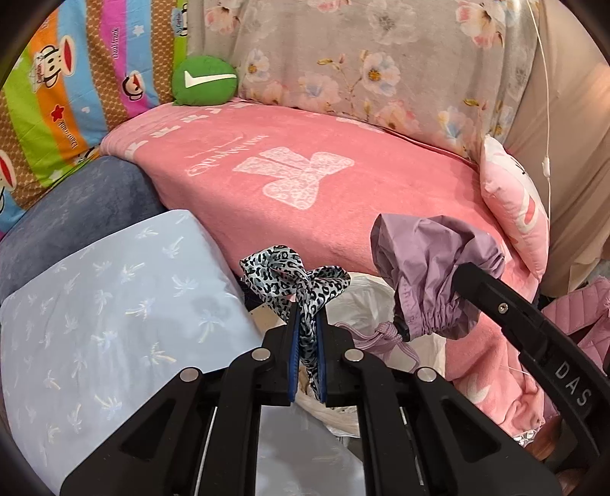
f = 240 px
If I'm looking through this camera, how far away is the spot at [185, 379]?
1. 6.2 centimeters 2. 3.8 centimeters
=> 1.
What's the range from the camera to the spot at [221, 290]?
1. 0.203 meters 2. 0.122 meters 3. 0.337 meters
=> 3.
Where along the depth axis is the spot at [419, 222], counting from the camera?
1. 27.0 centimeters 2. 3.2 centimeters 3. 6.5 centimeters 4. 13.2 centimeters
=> 4.
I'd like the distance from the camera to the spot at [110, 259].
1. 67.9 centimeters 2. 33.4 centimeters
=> 2.
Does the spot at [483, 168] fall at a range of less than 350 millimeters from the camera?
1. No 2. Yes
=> 1.
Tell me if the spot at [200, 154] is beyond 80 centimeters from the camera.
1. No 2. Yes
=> 1.
